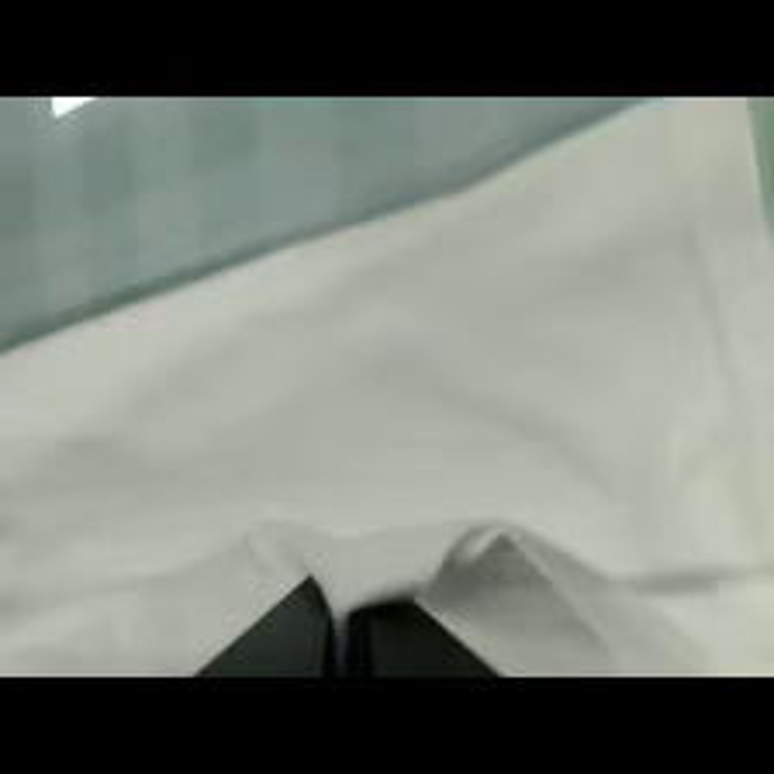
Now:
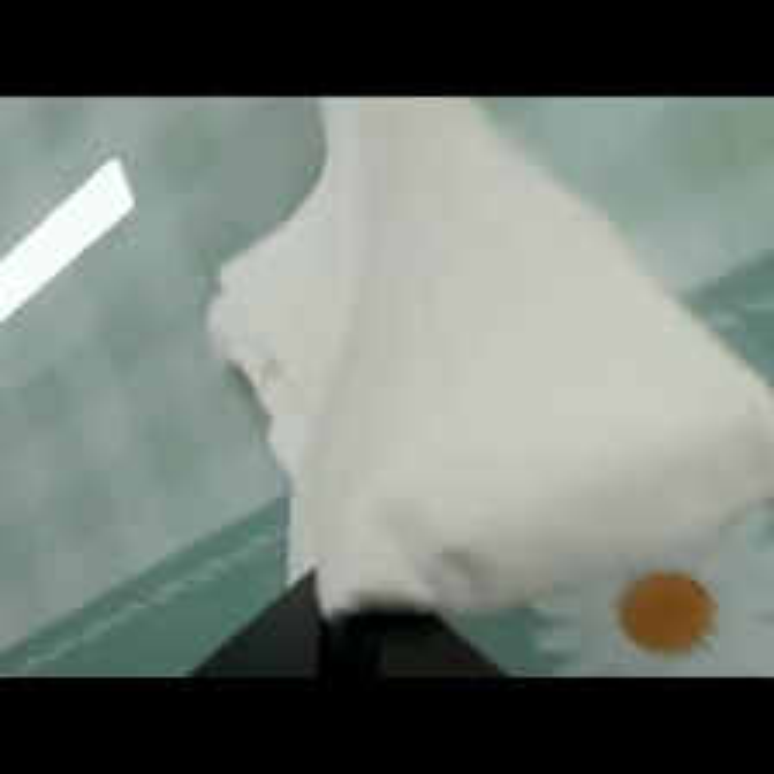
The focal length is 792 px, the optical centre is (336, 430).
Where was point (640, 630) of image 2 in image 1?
out of view
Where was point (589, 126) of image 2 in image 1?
out of view
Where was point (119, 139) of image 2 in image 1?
out of view
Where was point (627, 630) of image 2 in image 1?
out of view
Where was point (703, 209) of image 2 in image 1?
out of view
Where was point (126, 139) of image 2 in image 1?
out of view
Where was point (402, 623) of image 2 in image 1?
on the gripper
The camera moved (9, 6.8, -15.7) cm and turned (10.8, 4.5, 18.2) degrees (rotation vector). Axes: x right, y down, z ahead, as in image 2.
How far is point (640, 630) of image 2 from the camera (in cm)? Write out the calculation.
Same point in image 1: out of view, so can't triangulate
Depth by eye ≈ 35.1 cm
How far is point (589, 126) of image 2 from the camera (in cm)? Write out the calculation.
Same point in image 1: out of view, so can't triangulate
Depth by eye ≈ 35.5 cm
